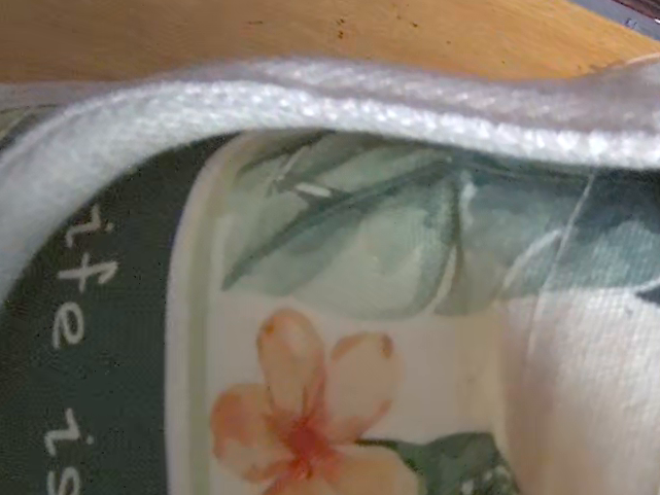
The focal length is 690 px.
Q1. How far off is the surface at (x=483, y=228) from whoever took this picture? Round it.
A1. 11 cm

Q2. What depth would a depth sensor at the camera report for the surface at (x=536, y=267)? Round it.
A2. 10 cm

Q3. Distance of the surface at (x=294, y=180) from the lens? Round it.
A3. 13 cm

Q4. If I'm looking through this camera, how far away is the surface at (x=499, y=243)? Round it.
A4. 10 cm

